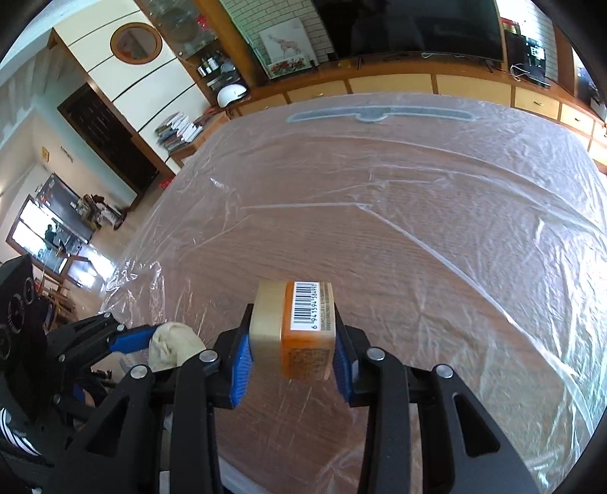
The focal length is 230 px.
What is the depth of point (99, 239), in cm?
290.7
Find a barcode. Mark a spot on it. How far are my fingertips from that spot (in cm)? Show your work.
Where the fingertips would meet: at (295, 321), depth ≈ 12.9 cm
Barcode: at (306, 311), depth ≈ 10.4 cm
Forward = object depth - fingertip depth = 10.4 - 12.9 = -2.5 cm
Right of the fingertips ≈ 0.5 cm
Down from the fingertips ≈ -1.2 cm
Straight-line distance = √(forward² + right² + down²) = √((-2.5)² + 0.5² + (-1.2)²) = 2.8 cm
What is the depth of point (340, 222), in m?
0.177
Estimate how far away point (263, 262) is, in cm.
18.6
